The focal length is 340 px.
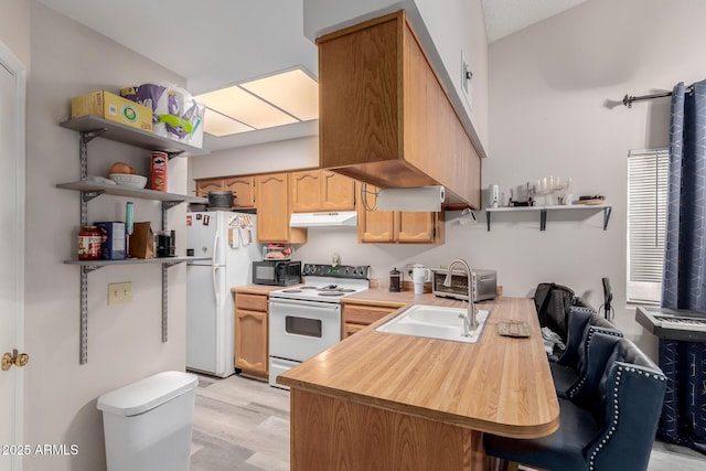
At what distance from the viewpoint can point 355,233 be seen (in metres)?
3.75

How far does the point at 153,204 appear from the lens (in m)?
2.04

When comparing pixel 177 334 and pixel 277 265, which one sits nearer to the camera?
pixel 177 334

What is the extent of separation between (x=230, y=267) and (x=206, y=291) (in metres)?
0.34

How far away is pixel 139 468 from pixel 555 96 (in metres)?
3.86

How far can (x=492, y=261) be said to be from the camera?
10.3 feet

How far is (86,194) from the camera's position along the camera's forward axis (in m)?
1.67

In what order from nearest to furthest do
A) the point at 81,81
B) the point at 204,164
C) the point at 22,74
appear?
1. the point at 22,74
2. the point at 81,81
3. the point at 204,164

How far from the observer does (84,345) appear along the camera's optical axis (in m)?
1.67

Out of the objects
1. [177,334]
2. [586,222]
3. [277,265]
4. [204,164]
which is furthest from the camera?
[204,164]

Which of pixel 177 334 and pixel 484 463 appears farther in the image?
pixel 177 334

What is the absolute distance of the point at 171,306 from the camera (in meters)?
2.16

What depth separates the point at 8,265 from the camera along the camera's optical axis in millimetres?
1357

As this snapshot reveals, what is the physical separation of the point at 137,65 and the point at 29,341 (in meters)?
1.54

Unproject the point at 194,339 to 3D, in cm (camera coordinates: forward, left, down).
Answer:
(359, 168, 110)

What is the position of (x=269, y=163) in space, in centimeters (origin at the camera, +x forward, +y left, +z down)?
(393, 97, -83)

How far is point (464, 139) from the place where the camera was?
7.81ft

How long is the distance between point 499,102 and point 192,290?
3615 mm

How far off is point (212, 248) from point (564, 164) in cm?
340

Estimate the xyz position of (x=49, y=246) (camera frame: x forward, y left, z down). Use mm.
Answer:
(1534, 1380, 50)

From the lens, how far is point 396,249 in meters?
3.53

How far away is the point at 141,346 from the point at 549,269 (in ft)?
10.2
